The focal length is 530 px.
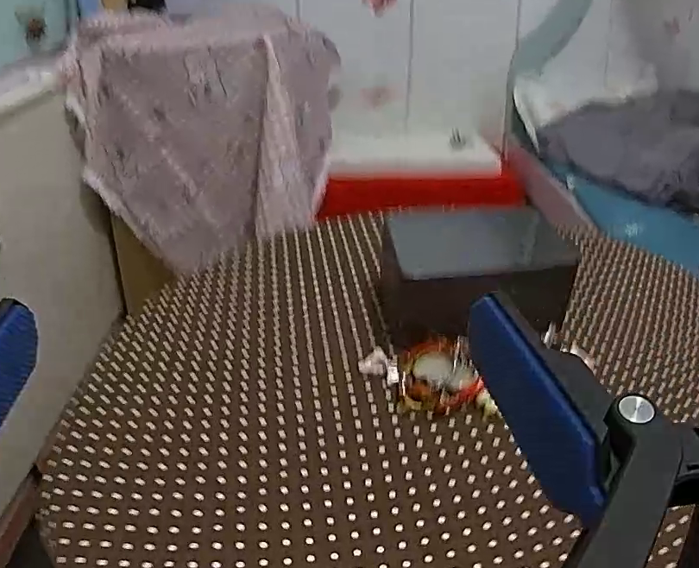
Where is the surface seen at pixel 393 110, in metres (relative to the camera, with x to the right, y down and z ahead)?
(0.168, -0.608, 1.826)

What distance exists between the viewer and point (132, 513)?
0.264 meters

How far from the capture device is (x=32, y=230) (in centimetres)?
91.1

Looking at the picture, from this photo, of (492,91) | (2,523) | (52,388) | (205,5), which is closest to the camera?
(2,523)

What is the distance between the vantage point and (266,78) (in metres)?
1.043

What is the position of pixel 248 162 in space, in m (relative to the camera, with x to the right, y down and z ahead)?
(-0.220, -0.263, 1.126)

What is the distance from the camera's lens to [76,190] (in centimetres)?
107.8

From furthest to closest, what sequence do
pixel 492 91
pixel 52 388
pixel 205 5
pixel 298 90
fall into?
pixel 492 91 → pixel 205 5 → pixel 298 90 → pixel 52 388

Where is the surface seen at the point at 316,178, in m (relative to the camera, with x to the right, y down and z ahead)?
(-0.096, -0.307, 1.530)

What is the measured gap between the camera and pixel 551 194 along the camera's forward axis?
150.7 cm

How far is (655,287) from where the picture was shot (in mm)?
463

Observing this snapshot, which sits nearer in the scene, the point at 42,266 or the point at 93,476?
the point at 93,476

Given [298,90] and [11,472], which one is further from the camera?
[298,90]

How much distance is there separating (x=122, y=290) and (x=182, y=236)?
1.065ft

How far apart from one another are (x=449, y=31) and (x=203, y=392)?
1682 millimetres

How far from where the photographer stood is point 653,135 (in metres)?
1.373

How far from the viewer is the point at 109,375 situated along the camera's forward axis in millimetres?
354

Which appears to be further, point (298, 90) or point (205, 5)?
point (205, 5)

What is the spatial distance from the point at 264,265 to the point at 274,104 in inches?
26.22

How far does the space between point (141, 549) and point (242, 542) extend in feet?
0.171

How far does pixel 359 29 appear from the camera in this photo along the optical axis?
1.666 m

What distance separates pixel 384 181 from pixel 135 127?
2.539ft

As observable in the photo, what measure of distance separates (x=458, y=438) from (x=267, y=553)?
0.137m
